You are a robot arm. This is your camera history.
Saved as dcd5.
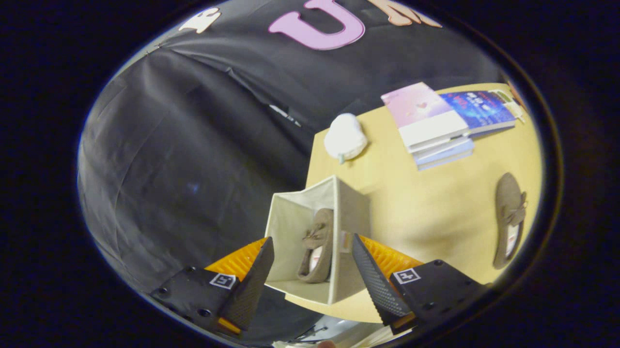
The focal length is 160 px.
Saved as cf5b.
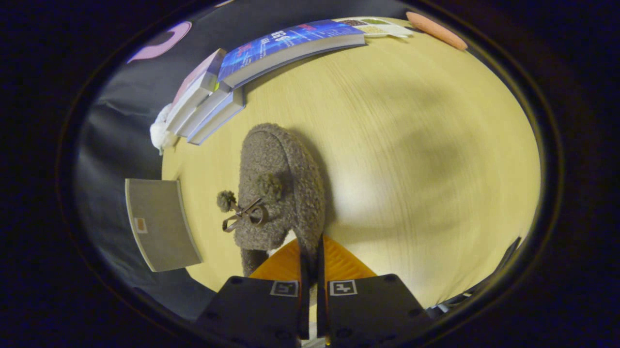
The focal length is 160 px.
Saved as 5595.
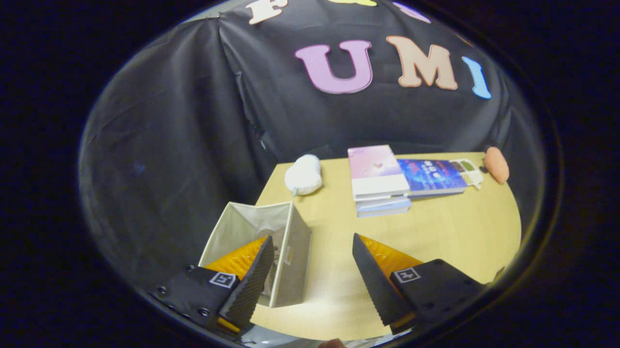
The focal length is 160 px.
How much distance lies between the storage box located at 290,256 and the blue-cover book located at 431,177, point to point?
48.5 cm
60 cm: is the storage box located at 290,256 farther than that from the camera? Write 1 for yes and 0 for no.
0
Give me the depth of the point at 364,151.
55.6 cm
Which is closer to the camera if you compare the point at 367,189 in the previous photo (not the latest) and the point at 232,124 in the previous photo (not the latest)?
The point at 367,189 in the previous photo (not the latest)
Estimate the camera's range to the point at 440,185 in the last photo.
38.5 cm
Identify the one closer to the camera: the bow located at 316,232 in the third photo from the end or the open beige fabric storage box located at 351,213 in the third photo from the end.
The open beige fabric storage box
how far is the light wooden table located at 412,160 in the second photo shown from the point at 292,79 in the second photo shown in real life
21.9 cm
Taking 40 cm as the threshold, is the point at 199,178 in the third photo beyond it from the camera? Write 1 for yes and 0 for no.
1
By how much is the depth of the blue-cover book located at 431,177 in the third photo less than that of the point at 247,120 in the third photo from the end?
19.2 cm
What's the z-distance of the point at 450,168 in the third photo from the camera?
43.1 cm
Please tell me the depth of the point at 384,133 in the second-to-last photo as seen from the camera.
15.4 cm
